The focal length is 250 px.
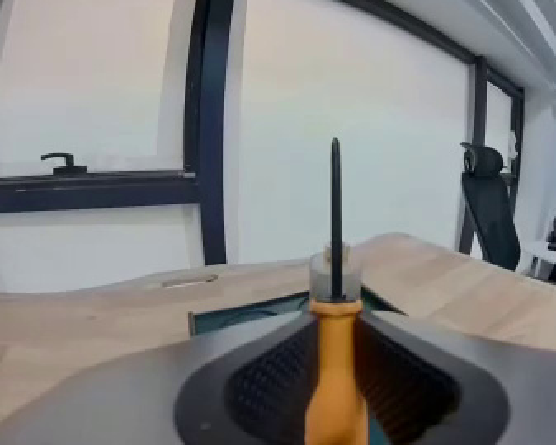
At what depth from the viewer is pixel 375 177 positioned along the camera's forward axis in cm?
110.3

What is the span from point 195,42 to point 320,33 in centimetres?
51.0

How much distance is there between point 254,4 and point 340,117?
561 mm

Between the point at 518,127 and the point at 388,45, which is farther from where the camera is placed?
the point at 518,127

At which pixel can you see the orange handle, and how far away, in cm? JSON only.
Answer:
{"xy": [334, 398], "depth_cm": 10.8}

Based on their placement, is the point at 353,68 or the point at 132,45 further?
the point at 353,68

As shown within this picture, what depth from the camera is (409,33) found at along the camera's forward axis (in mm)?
961

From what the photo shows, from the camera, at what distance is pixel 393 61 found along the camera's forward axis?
974 mm

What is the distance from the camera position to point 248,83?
0.81m

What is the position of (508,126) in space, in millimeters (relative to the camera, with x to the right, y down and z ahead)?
(2065, -850, 1550)

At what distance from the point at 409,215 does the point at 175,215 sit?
115.8cm

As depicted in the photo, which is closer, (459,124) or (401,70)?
(401,70)

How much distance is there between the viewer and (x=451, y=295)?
0.41 metres

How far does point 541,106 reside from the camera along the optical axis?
1.30 metres

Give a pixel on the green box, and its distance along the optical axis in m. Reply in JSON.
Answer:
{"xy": [261, 309], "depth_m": 0.318}

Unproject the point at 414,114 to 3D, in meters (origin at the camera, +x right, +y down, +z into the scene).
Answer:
(0.710, -0.570, 1.105)

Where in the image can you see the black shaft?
(335, 200)

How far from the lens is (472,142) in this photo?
1298mm

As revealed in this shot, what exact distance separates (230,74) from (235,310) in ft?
2.55

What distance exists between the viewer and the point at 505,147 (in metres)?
1.59
